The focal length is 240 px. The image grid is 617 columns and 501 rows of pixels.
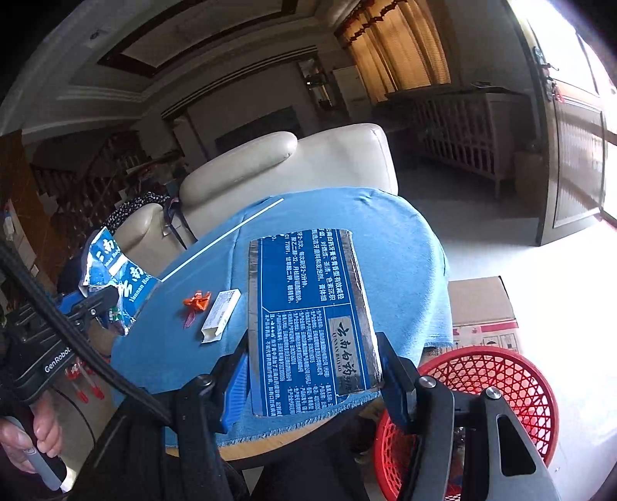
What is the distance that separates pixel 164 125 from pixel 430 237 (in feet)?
17.092

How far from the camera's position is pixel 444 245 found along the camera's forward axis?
1.263m

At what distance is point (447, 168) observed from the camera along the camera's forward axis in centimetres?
207.1

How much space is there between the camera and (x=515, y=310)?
36.9 centimetres

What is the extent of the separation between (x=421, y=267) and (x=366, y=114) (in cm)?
453.4

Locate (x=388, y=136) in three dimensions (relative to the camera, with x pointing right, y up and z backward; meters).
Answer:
(0.831, 1.487, -2.214)

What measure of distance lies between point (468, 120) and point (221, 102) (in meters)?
4.267

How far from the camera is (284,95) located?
142.92 inches

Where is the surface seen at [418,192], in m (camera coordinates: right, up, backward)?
(0.940, 0.706, -1.883)

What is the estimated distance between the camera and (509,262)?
94.0 centimetres

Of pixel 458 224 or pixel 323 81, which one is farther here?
pixel 323 81

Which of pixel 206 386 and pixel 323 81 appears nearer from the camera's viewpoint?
pixel 206 386

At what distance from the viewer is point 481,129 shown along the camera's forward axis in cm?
114.5

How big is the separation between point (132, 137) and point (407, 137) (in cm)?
493.6

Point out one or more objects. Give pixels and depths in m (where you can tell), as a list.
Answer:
- small white carton [221, 315]: 0.391 m
- red mesh basket [504, 387]
- cardboard box [482, 305]: 0.417 m
- worktop [393, 239]: 0.418 m
- flattened blue toothpaste box [309, 320]: 0.104 m

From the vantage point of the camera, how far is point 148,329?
18.85 inches

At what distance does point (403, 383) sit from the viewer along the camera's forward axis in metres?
0.076

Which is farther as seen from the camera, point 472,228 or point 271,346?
point 472,228
